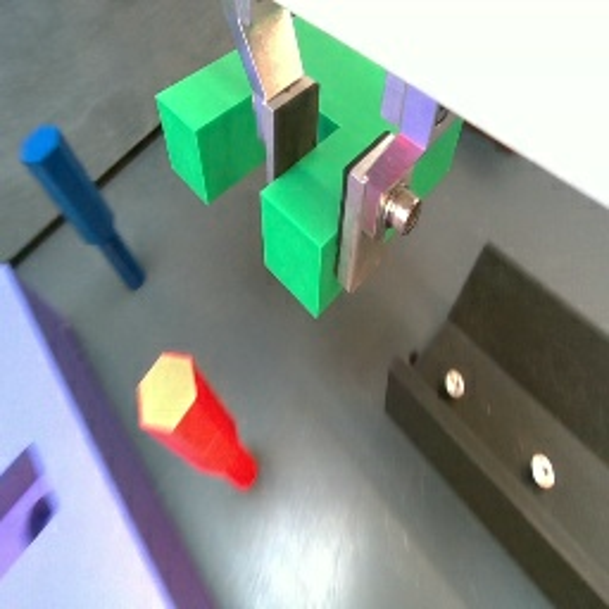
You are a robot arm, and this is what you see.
Input: Compute the depth of the point at x=505, y=101 in camera coordinates. I need it in millimetres. No need to be exact. Digits only.
Output: 65
Input: Guess how far the point at x=519, y=160 is from the lens. I need it in millimetres. No need to be exact. Digits only.
Output: 270
Input: Which sits in front relative to the camera, the point at x=393, y=170 or the point at x=557, y=588?
Output: point at x=393, y=170
Input: how far apart the point at x=557, y=588 and the point at x=93, y=481
I need it in millimetres. No need to be exact. Digits only.
Output: 206
Input: Guess how far the point at x=365, y=588 is from the lens. I need it in millimetres. No need to be exact. Digits only.
Output: 184
Input: Roughly how far is the point at x=519, y=160 from the point at x=365, y=588 in the actual scene? I need it in millimetres. No need to be exact. Digits only.
Output: 242
